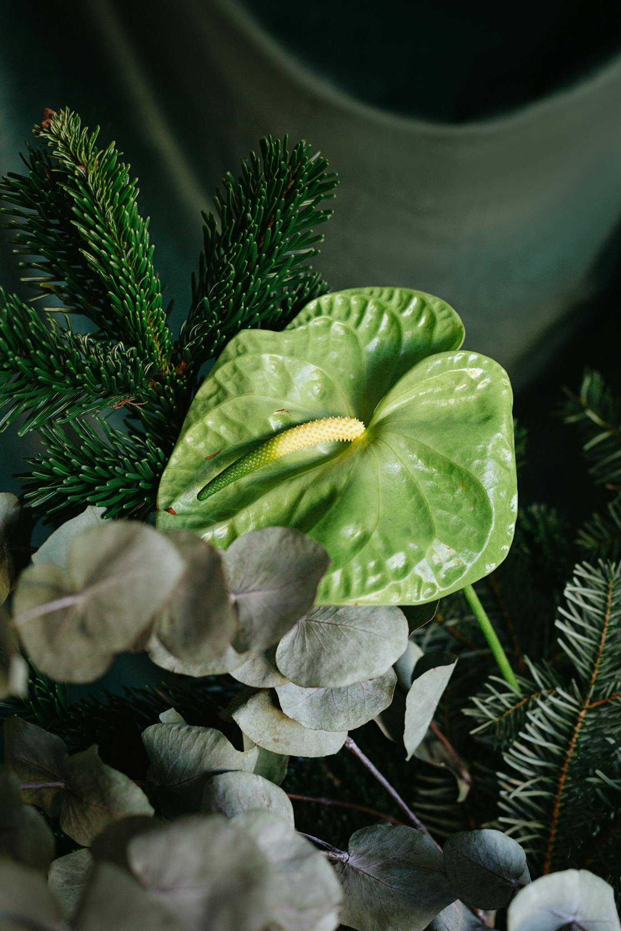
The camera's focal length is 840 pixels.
<question>What's the range from the camera to the green flower stem @ (x=491, y=637)?
(A) 16.8 centimetres
(B) 33.1 centimetres</question>
<answer>(B) 33.1 centimetres</answer>
<question>Is the dark green conifer sprig @ (x=258, y=247) nearer to the camera than the dried eucalyptus leaf @ (x=94, y=598), or the other way round?
(A) the dried eucalyptus leaf
(B) the dark green conifer sprig</question>
<answer>(A) the dried eucalyptus leaf</answer>
<question>The dark green conifer sprig @ (x=258, y=247) is how far from the spot at pixel (x=174, y=636)?
(A) 57.3 centimetres
(B) 16.2 centimetres
(C) 8.6 centimetres
(D) 30.4 centimetres</question>
<answer>(B) 16.2 centimetres</answer>
<question>how much further back is the green anthurium flower @ (x=361, y=447) compared to the spot at pixel (x=348, y=588)
(A) 9.1 centimetres
(B) 4.4 centimetres
(C) 2.2 centimetres</question>
<answer>(B) 4.4 centimetres</answer>
<question>Is the distance from the camera to the spot at pixel (x=174, y=636) greater than the distance to the fir branch @ (x=111, y=232)?
(A) Yes
(B) No</question>
<answer>(B) No</answer>
<question>does the camera sit more than 10 centimetres from the spot at pixel (x=564, y=726)
(A) No
(B) Yes</question>
<answer>(B) Yes</answer>
<question>Quick one: depth of the spot at pixel (x=192, y=599)?
(A) 36.3 centimetres
(B) 62.1 centimetres
(C) 21.3 centimetres</question>
<answer>(C) 21.3 centimetres</answer>
